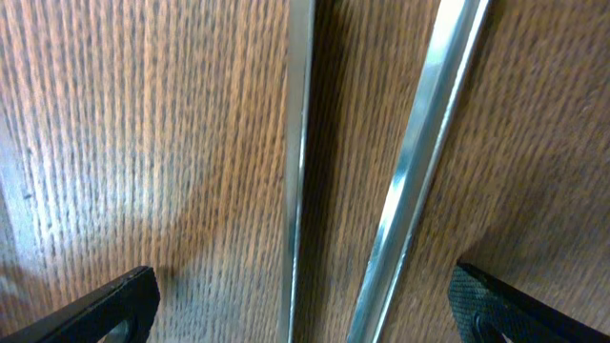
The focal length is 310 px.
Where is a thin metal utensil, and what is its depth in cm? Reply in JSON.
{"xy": [460, 14], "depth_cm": 7.0}
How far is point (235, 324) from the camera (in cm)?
10.7
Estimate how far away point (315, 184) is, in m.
0.087
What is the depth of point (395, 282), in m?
0.097
